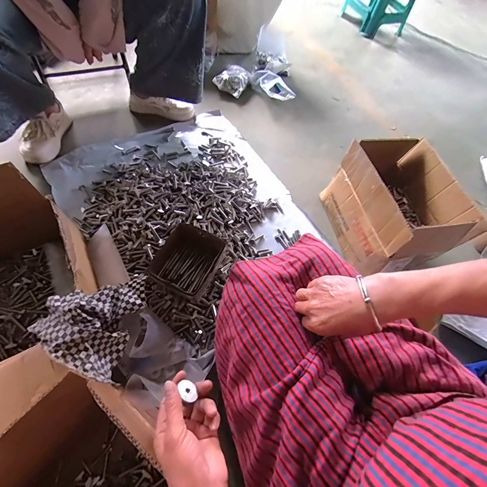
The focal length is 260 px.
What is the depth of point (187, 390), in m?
0.33
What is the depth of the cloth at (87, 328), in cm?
52.5
